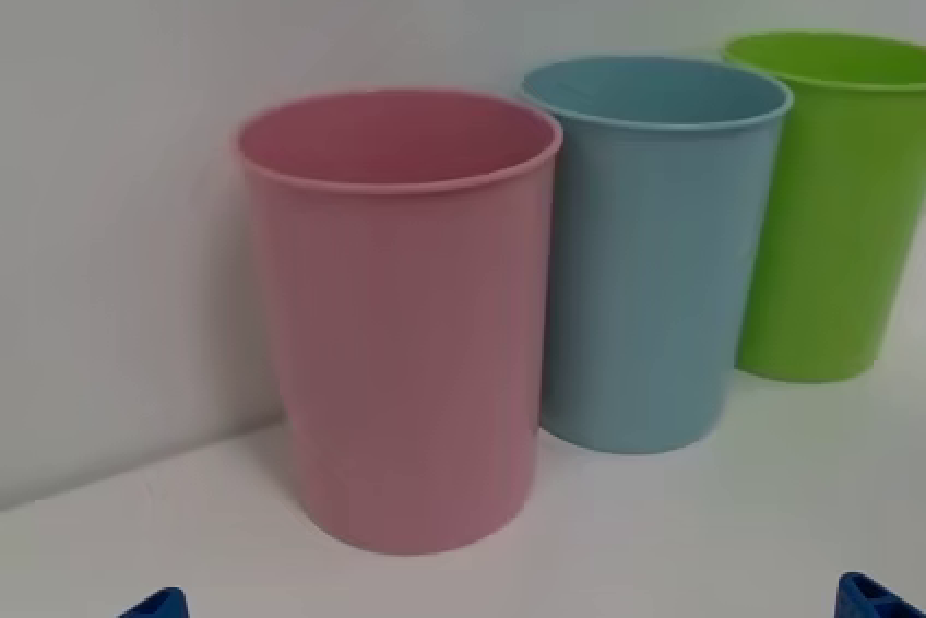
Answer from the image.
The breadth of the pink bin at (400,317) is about 0.146 m.
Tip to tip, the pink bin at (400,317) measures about 0.266 m.
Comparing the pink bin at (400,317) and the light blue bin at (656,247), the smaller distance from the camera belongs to the pink bin.
